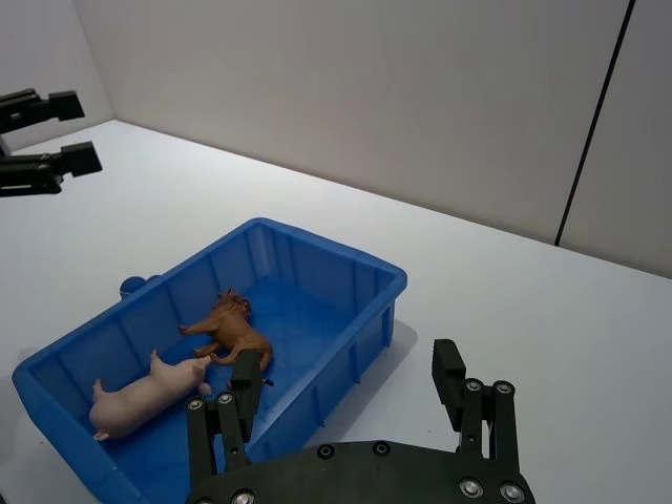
Query: As seen in the photo, which lies farther from the camera: the box located at (327, 246) or the peach doll located at (142, 395)?
a. the peach doll
b. the box
Result: b. the box
Query: Which of pixel (578, 342) and pixel (558, 156) is the camera farther from?
a. pixel (578, 342)
b. pixel (558, 156)
Result: b. pixel (558, 156)
Query: Let me know the depth of the brown doll located at (233, 331).
a. 3.1 inches
b. 6.6 inches
c. 13.9 inches
Result: c. 13.9 inches
Query: Where along the depth axis is pixel (576, 302), counting from the camera?
a. 7.4 inches
b. 15.7 inches
c. 3.4 inches
d. 33.4 inches
Result: b. 15.7 inches
